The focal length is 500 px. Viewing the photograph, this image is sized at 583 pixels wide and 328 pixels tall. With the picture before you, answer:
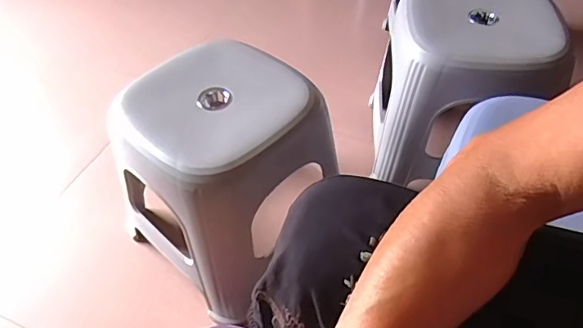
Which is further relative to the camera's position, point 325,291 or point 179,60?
point 179,60

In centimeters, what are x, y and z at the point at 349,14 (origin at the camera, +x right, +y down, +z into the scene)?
(19.5, -50.3, 168.2)

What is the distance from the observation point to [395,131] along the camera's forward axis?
875 millimetres

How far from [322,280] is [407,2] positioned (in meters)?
0.61

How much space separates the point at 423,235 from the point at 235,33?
1.84 m

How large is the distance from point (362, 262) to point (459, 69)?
51.2cm

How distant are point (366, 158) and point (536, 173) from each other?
2.554 feet

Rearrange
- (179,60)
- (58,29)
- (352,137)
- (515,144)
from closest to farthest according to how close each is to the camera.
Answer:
1. (515,144)
2. (179,60)
3. (352,137)
4. (58,29)

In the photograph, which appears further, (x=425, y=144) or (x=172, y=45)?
(x=172, y=45)

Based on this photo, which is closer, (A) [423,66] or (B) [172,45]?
(A) [423,66]

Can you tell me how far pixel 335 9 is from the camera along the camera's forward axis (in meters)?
1.71

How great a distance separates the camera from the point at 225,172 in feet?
2.00

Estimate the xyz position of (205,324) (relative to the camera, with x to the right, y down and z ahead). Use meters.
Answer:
(-0.137, 0.257, 0.794)

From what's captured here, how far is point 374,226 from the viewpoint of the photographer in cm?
32.6

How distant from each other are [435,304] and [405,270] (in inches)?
0.94

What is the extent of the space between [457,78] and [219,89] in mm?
355

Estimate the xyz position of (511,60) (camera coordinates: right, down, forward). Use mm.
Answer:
(334, -158, 759)

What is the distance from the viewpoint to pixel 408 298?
0.26 m

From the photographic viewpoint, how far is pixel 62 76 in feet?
7.07

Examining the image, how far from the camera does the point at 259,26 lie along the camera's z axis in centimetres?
194.8

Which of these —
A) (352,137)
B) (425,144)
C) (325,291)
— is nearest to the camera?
(325,291)

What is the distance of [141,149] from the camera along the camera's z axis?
0.65 metres

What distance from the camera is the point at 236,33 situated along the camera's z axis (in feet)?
6.56
